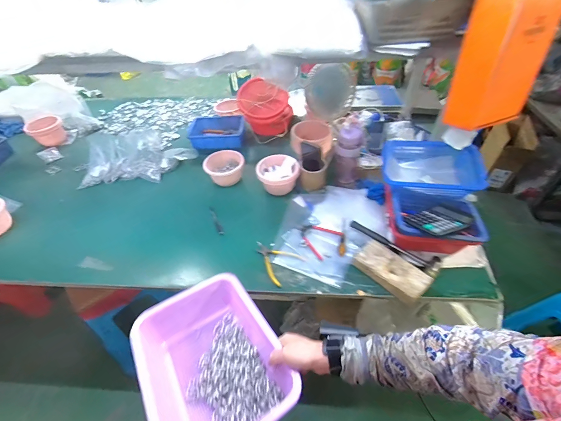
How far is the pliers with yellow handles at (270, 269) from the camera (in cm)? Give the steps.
Opposite edges: (257, 241), (281, 287)
Physical size across the line of sight ~ 15.5 cm
Size in the image = sqrt((281 - 257)**2 + (287 - 241)**2) = 52 px
Focal length ~ 280 px
Distance from the camera = focal length * physical size / size in the image = 280 * 15.5 / 52 = 83.5 cm
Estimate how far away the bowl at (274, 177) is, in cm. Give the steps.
Opposite edges: (255, 173), (299, 173)
Physical size across the line of sight ~ 16.3 cm
Size in the image = 299 - 255 = 44 px
Distance from the camera = focal length * physical size / size in the image = 280 * 16.3 / 44 = 103.7 cm
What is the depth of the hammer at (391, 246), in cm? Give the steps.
Opposite edges: (352, 220), (437, 273)
Physical size across the line of sight ~ 30.6 cm
Size in the image = sqrt((437 - 352)**2 + (273 - 220)**2) = 100 px
Distance from the camera = focal length * physical size / size in the image = 280 * 30.6 / 100 = 85.7 cm
